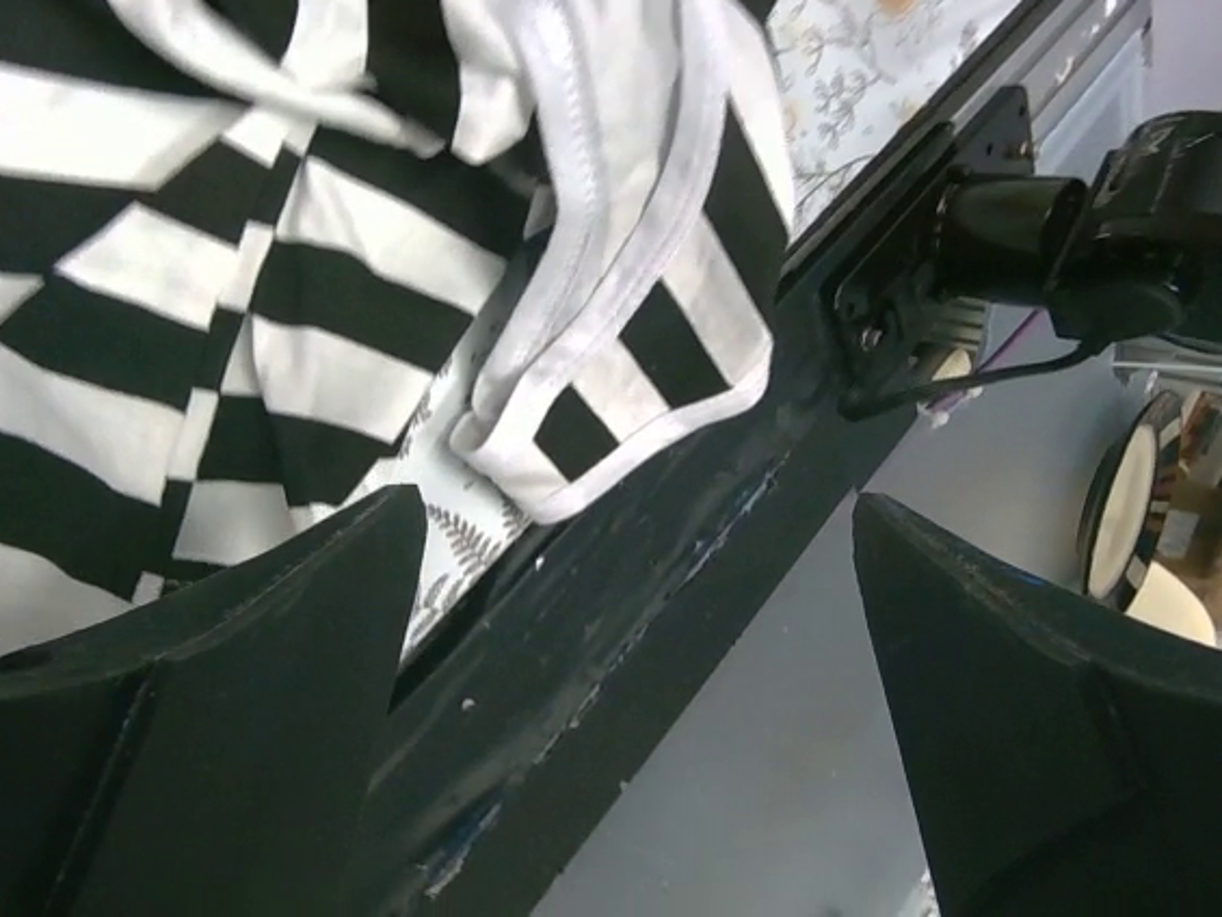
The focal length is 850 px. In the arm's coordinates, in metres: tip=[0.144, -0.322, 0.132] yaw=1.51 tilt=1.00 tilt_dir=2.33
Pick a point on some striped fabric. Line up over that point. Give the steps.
Striped fabric: pixel (243, 223)
Where the gripper would land: (396, 431)
Error right in the image ≈ -0.029 m
Error up in the image ≈ 0.048 m
Image right, in the arm's axes = (cos(yaw), sin(yaw)) = (cos(1.51), sin(1.51)) = (0.061, 0.998)
Image up, in the arm's axes = (-sin(yaw), cos(yaw)) = (-0.998, 0.061)
Move = error right × image right + error up × image up = -0.029 × (0.061, 0.998) + 0.048 × (-0.998, 0.061) = (-0.050, -0.026) m
Target = tip + move = (0.144, -0.322) + (-0.050, -0.026) = (0.094, -0.348) m
Length of the move = √((-0.050)² + (-0.026)²) = 0.056 m
Lined up already (within 0.02 m)? 0.056 ≥ 0.02, so no
